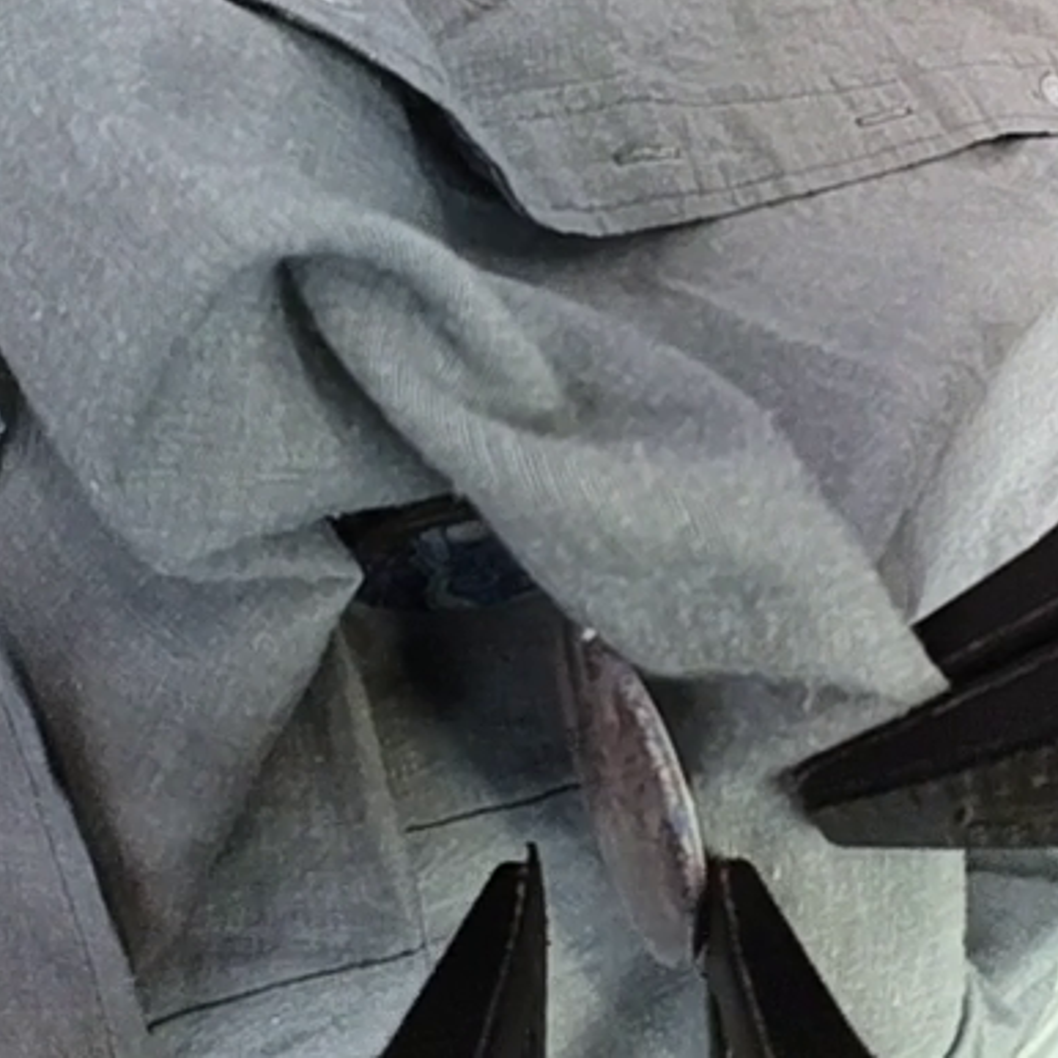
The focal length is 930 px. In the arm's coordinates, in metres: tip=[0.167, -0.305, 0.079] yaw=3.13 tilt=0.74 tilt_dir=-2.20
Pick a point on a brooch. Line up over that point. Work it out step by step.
Brooch: at (642, 788)
Going straight down, the gripper lands at: (627, 899)
Error right in the image: about 0.000 m
Error up in the image: about 0.014 m
Image right, in the arm's axes = (cos(yaw), sin(yaw)) = (cos(3.13), sin(3.13)) = (-1.000, 0.012)
Image up, in the arm's axes = (-sin(yaw), cos(yaw)) = (-0.012, -1.000)
Move = error right * image right + error up * image up = 0.000 * (-1.000, 0.012) + 0.014 * (-0.012, -1.000) = (0.000, -0.014) m
Goal = tip + move = (0.167, -0.305) + (0.000, -0.014) = (0.167, -0.319) m
Distance to move = sqrt(0.000^2 + (-0.014)^2) = 0.014 m
Lined up before moving (within 0.02 m)? 0.014 < 0.02, so yes
